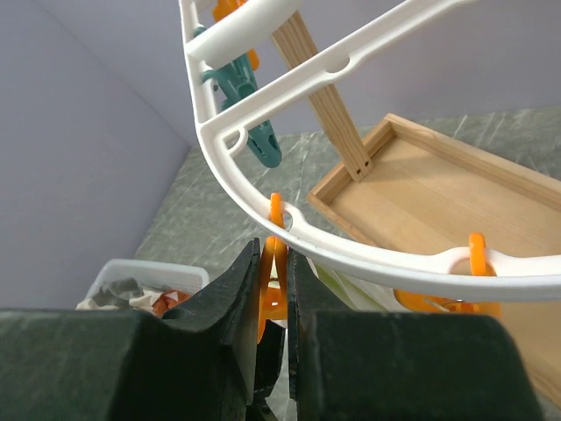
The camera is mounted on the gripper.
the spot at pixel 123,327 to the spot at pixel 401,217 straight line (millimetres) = 599
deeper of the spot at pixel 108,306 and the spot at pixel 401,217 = spot at pixel 108,306
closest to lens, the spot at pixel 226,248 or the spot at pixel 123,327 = spot at pixel 123,327
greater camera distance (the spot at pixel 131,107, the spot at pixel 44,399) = spot at pixel 131,107
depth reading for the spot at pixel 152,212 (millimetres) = 1001
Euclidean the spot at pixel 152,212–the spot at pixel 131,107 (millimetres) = 299
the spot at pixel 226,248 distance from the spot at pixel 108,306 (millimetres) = 289
